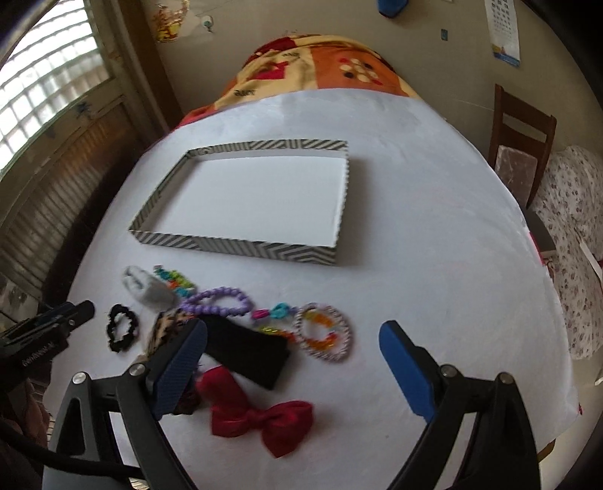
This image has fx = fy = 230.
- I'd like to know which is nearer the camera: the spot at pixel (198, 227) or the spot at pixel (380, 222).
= spot at pixel (380, 222)
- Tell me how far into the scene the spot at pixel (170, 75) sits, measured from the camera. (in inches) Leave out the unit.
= 23.4
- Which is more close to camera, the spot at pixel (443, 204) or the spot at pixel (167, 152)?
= spot at pixel (443, 204)
